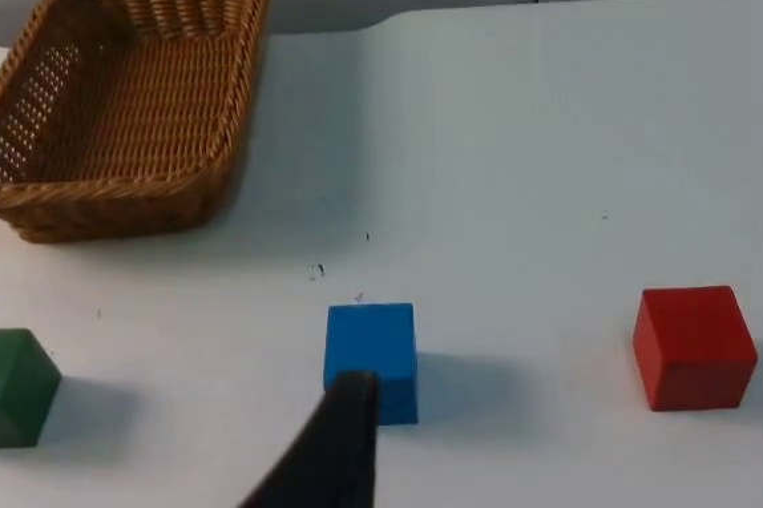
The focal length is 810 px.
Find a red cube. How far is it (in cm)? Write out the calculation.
Pixel: (695, 347)
Opposite edges: (692, 288), (697, 410)
Size in the image = √((697 - 692)² + (410 - 288)²) = 122 px
Real size ≈ 6.8 cm
Distance = focal length × real size / size in the image = 810 × 6.8 / 122 = 45.1 cm
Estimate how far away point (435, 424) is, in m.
0.461
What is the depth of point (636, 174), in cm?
59.6
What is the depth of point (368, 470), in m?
0.097
